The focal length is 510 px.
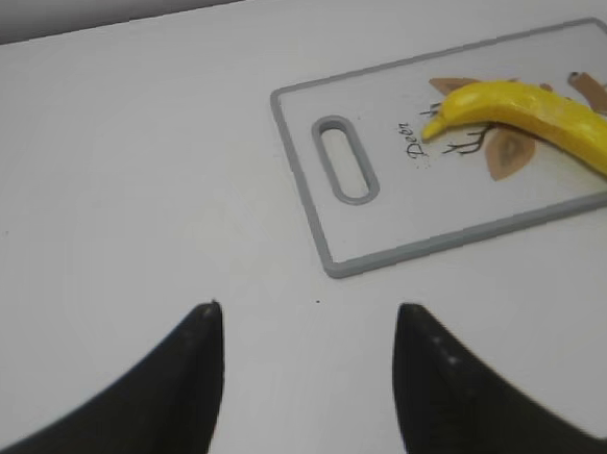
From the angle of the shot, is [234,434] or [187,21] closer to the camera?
[234,434]

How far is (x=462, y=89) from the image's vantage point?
45.7cm

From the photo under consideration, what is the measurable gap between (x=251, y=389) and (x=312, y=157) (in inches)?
8.27

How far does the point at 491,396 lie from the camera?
8.1cm

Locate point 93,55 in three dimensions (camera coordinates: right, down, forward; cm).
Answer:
(-24.5, -20.0, 59.2)

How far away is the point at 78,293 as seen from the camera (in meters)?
0.41

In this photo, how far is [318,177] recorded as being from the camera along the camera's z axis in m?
0.45

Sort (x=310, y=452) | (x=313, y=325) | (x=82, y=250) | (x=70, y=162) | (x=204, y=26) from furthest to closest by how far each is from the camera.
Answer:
(x=204, y=26), (x=70, y=162), (x=82, y=250), (x=313, y=325), (x=310, y=452)

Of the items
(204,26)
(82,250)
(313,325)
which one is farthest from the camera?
(204,26)

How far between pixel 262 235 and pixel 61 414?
0.630 feet

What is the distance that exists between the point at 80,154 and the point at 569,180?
1.459ft

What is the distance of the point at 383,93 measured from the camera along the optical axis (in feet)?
1.65

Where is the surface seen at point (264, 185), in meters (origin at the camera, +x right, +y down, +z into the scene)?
(-0.035, -0.037, 0.457)

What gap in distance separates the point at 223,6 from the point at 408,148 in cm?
32.8

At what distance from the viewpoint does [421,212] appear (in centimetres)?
41.8

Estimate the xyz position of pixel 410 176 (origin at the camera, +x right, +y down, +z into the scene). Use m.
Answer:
(0.092, -0.044, 0.441)

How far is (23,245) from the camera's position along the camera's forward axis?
442 mm

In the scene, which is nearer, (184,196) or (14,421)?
(14,421)

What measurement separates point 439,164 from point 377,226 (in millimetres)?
86

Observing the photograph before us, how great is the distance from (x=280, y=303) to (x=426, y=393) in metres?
0.30

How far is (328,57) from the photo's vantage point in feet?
1.82

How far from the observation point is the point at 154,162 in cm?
48.4

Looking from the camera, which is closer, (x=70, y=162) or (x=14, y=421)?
(x=14, y=421)
